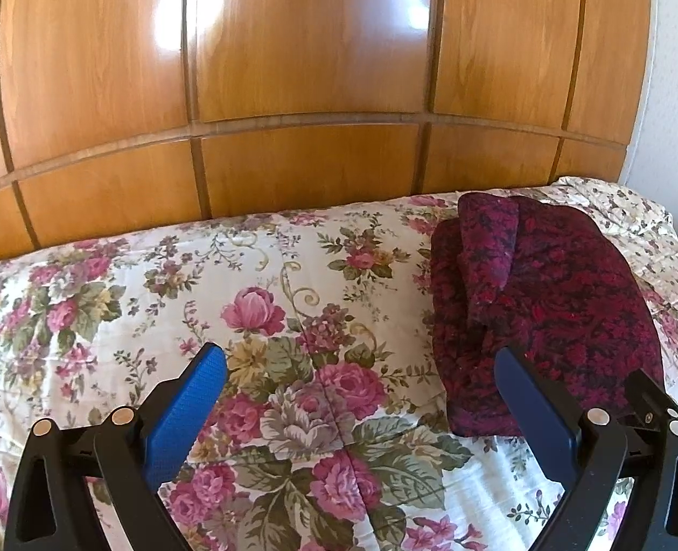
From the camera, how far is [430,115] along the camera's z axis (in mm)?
520

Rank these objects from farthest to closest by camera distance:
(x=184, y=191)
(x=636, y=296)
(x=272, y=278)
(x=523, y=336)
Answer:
1. (x=184, y=191)
2. (x=272, y=278)
3. (x=636, y=296)
4. (x=523, y=336)

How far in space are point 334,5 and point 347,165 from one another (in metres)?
0.274

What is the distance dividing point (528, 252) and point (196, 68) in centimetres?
49.0

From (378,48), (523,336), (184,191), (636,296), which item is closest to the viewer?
(523,336)

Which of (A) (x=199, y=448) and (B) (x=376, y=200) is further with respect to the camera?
(B) (x=376, y=200)

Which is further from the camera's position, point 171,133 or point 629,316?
point 171,133

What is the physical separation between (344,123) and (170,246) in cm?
33.0

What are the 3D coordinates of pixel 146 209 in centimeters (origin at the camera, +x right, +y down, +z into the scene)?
(-33.6, -10.8, 49.9)

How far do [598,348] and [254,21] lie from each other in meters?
0.546

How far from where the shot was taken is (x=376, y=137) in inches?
20.68

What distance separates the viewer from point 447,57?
454 millimetres

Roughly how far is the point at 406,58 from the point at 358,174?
22.0 centimetres

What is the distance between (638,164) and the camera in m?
0.676

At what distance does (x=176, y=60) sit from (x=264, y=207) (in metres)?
0.291

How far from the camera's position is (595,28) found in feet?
1.402

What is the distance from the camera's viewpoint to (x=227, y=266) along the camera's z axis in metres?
0.392

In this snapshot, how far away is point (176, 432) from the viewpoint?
0.252ft

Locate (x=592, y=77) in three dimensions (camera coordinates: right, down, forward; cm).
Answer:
(60.5, -47.0, 51.2)

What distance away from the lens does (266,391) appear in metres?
0.269

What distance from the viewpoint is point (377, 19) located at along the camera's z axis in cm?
39.5

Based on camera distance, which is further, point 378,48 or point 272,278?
point 378,48

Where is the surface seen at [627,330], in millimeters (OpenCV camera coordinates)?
(208, 45, 171)
